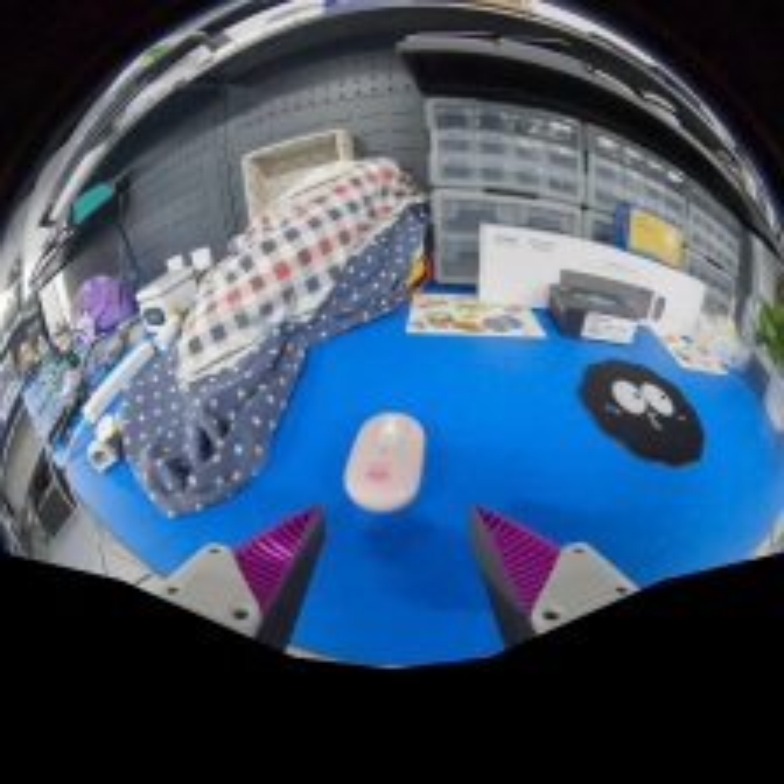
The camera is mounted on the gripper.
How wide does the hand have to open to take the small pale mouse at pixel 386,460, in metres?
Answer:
approximately 0.058 metres
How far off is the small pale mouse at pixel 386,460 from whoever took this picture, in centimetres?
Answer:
approximately 23.1 centimetres
